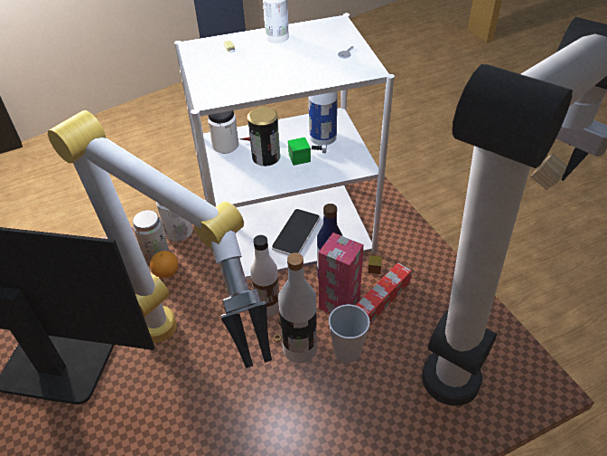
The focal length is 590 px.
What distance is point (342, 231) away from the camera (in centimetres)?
153.4

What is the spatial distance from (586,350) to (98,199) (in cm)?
202.7

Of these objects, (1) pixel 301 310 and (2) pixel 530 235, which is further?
(2) pixel 530 235

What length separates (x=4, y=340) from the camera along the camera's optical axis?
1.333 m

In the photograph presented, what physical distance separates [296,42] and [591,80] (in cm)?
63.1

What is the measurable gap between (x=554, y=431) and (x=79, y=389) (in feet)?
5.458

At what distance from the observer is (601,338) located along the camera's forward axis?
7.767ft

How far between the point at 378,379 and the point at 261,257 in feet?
1.177

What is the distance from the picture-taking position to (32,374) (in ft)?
4.131

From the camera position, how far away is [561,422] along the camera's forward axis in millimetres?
1190

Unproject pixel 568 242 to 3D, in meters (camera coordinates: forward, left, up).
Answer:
(2.728, -1.217, -0.068)

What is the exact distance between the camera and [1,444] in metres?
1.160

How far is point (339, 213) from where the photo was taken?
5.187 feet

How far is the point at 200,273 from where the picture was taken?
1460mm

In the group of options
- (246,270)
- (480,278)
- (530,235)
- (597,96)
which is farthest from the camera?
(530,235)

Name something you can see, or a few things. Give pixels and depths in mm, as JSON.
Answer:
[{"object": "jar", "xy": [223, 132], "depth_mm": 1327}, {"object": "box", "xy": [385, 291], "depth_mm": 1350}, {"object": "monitor", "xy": [24, 296], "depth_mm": 1094}, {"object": "cup", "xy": [348, 327], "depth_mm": 1286}]

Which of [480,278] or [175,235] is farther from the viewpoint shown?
[175,235]

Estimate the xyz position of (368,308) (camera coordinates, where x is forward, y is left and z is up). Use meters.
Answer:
(1.317, -0.144, -0.181)
